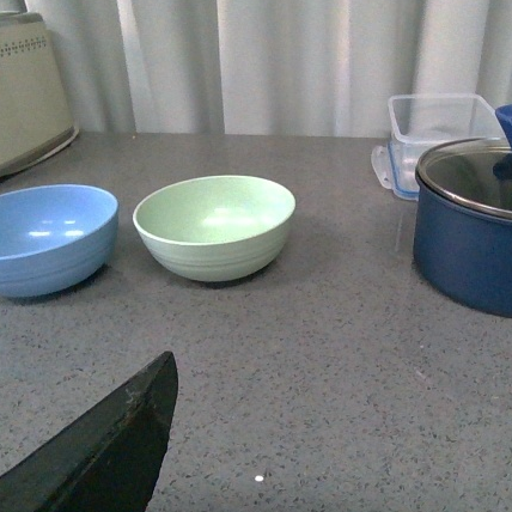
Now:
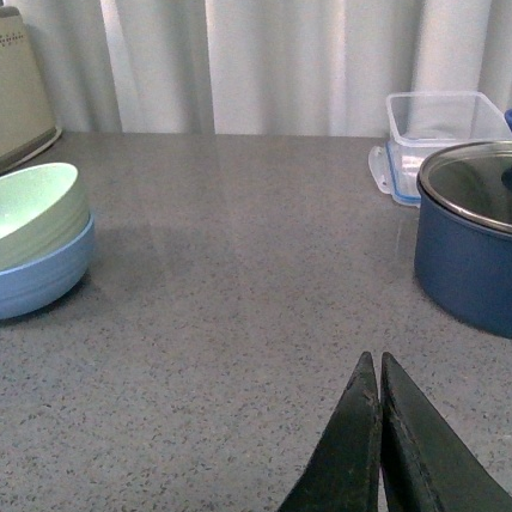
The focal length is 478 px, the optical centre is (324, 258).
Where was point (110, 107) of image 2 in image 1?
[125, 108]
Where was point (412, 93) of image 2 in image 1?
[413, 96]
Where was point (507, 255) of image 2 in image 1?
[496, 237]
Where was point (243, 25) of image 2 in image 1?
[253, 31]
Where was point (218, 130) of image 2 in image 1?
[227, 131]
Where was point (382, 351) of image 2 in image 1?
[382, 326]
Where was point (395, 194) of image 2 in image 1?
[396, 189]
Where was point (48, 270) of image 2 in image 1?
[78, 251]
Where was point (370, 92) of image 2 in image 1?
[373, 95]
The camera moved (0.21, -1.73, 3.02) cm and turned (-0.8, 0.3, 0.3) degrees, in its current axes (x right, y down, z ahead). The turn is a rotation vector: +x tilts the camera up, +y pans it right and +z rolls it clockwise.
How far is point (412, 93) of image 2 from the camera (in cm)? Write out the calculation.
In image 1: (413, 96)
Lens distortion: small
With the camera's turn undone = (413, 96) rotated by (0.8, -0.3, -0.3) degrees = (410, 88)
Shift in y = 88 - 93 = -5 px, too small to triangulate
Estimated depth ~ 65.4 cm
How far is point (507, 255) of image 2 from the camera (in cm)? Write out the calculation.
In image 1: (496, 237)
Lens distortion: small
With the camera's turn undone = (496, 237) rotated by (0.8, -0.3, -0.3) degrees = (493, 229)
Shift in y = 229 - 255 = -26 px
Pixels from centre = 229 - 258 = -29 px
Depth = (focal length * move down - pixels from centre * move ahead) / shift = (478 * (-1.73) - (-29) * 3.02) / (-26) = (-826.94 - (-87.58)) / (-26) = -739.36 / (-26) = 28.4 cm
